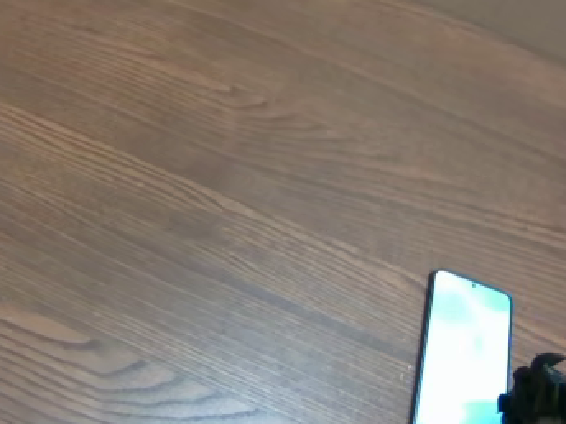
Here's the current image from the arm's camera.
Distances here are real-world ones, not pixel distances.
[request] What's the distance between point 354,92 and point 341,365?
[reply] 293 mm
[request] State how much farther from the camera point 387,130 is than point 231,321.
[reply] 145 mm
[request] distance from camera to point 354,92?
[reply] 583 mm
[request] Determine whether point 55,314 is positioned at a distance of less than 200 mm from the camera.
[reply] nope
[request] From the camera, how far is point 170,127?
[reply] 497 mm
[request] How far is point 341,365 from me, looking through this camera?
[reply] 435 mm
